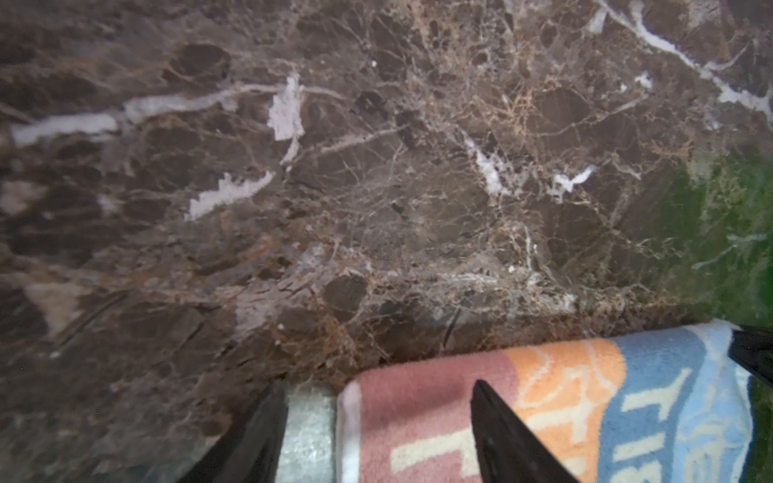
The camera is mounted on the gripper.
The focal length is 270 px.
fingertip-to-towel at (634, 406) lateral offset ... Right 5.4 inches
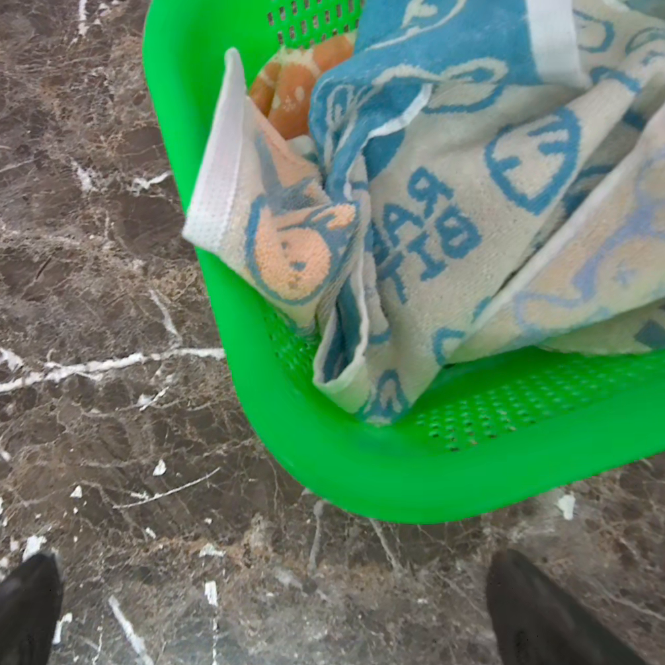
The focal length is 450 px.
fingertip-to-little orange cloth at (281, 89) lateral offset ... Right 0.4 inches
